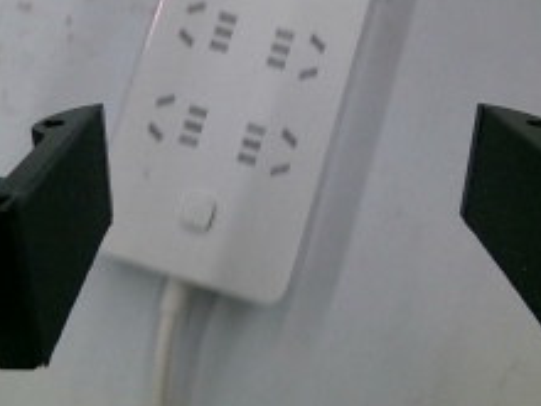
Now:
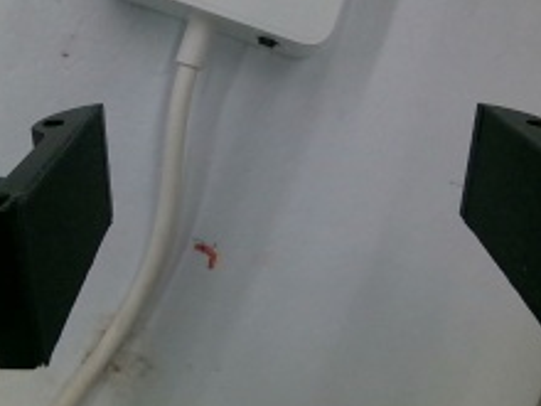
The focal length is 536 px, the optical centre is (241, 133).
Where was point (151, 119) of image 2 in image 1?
[141, 350]
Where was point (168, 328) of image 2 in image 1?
out of view
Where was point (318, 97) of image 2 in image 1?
[284, 327]
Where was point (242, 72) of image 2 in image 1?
[218, 307]
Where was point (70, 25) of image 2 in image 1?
hidden
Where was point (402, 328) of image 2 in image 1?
out of view
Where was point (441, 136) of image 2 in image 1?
[395, 359]
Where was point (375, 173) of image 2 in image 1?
[337, 395]
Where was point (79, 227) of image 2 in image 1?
on the gripper
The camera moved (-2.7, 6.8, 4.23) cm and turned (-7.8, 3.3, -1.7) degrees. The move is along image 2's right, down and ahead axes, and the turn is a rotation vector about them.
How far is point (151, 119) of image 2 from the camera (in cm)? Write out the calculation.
Same point in image 1: (141, 350)
Lens distortion: small
With the camera's turn undone = (141, 350) rotated by (7.8, -3.3, 1.7) degrees = (109, 268)
Shift in y = 268 - 119 = 149 px
Pixels from centre = 268 - 133 = 135 px
Depth = (focal length * move down - pixels from centre * move ahead) / shift = (536 * 6.8 - 135 * 4.23) / 149 = (3644.8 - 571.05) / 149 = 3073.75 / 149 = 20.6 cm
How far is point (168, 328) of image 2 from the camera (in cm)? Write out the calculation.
Same point in image 1: out of view, so can't triangulate
Depth ≈ 20.6 cm
